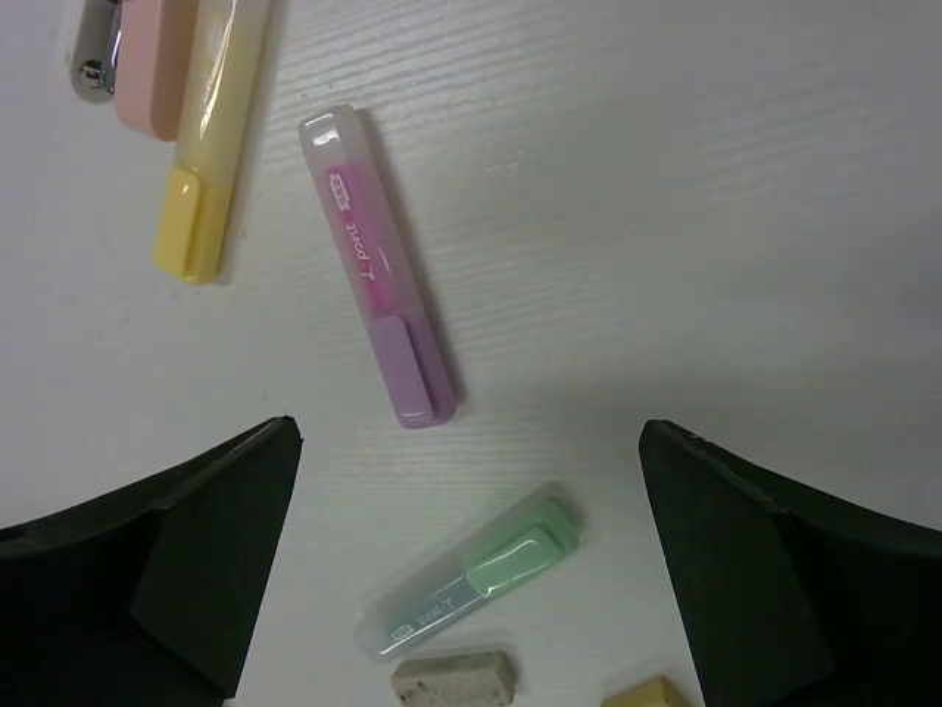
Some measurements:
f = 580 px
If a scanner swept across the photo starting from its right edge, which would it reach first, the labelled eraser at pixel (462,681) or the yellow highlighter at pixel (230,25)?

the labelled eraser

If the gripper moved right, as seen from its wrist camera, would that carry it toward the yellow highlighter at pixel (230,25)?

no

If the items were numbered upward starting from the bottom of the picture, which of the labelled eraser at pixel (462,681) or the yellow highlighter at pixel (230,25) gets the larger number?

the yellow highlighter

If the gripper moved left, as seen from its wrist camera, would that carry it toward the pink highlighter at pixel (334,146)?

yes

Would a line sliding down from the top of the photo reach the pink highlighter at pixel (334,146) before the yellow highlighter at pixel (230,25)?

no

